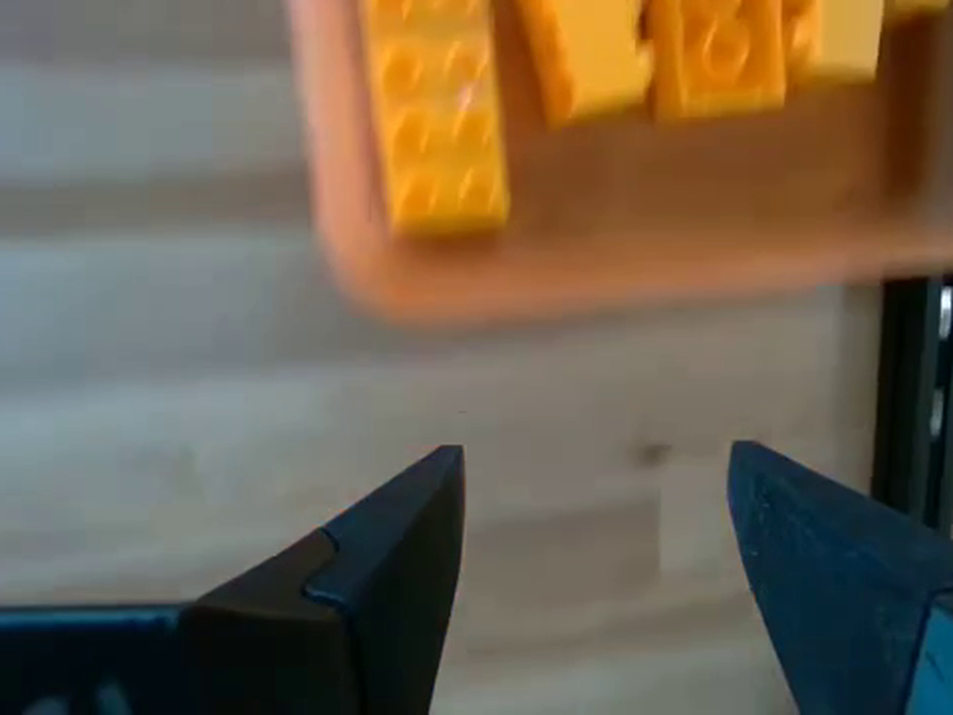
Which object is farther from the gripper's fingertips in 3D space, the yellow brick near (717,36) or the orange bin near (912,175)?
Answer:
The orange bin
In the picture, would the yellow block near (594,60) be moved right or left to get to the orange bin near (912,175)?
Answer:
Right
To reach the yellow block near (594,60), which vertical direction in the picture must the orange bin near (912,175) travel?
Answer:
Up
